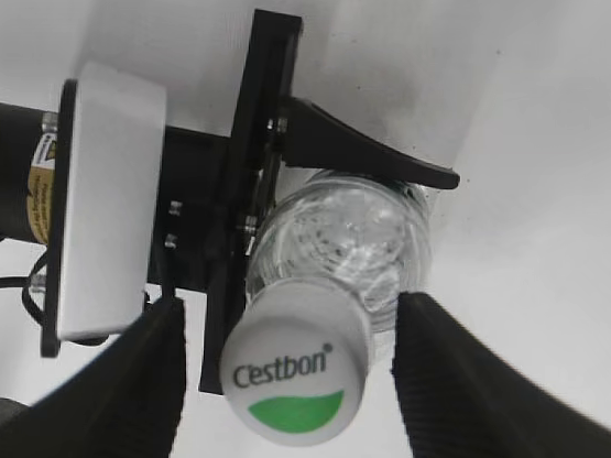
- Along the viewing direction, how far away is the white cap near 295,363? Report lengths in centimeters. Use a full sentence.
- As far as I can tell, the white cap near 295,363 is 11.2 centimeters from the camera.
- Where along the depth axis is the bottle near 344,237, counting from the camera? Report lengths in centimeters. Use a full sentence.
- Looking through the camera, the bottle near 344,237 is about 16.8 centimeters away.
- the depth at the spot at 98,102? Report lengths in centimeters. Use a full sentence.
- Relative to the camera, the spot at 98,102 sits at a depth of 13.2 centimeters.
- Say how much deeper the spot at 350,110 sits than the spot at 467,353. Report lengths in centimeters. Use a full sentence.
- The camera's distance to the spot at 350,110 is greater than its distance to the spot at 467,353 by 17.6 centimeters.
